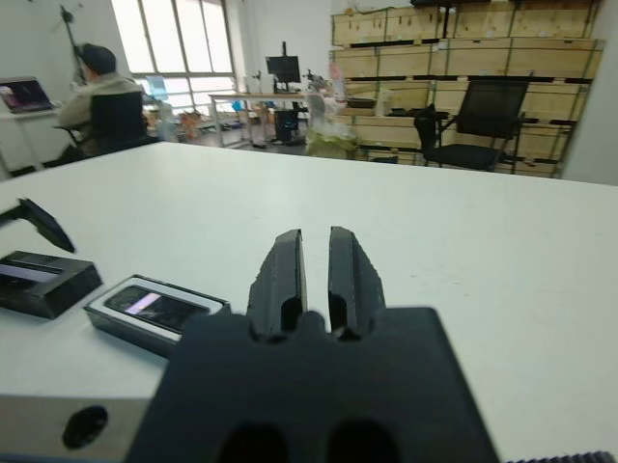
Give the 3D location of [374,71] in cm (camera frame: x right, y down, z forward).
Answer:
(46.1, -146.8, 238.9)

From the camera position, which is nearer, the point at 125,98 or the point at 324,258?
the point at 324,258

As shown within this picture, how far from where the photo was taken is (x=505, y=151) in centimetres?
212.7

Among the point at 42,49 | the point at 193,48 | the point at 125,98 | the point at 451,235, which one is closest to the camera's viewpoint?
the point at 451,235

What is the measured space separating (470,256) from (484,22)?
2.595 meters

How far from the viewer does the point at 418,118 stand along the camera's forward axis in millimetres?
2076

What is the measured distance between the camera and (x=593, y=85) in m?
1.831

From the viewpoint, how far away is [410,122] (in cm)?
230.1

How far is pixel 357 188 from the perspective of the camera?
0.521 meters

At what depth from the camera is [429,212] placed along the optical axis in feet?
1.377

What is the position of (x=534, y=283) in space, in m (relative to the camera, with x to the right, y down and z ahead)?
(0.202, 0.033, 0.267)

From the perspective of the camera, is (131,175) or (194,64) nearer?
(131,175)

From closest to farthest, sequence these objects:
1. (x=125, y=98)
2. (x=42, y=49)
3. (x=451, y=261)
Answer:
(x=451, y=261), (x=125, y=98), (x=42, y=49)

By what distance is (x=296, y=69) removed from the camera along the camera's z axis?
3.338 m

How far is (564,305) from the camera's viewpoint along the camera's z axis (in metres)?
0.240

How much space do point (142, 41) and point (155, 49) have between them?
17.7cm

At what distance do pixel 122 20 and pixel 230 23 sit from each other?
1.482m

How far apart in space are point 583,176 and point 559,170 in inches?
6.58

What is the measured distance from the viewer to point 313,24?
11.329ft

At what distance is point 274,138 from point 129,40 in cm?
194.5

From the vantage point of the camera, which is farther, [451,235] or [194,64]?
[194,64]

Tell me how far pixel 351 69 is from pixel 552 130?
5.319 feet

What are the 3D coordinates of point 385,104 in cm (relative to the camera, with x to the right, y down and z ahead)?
(56.8, -121.5, 243.4)
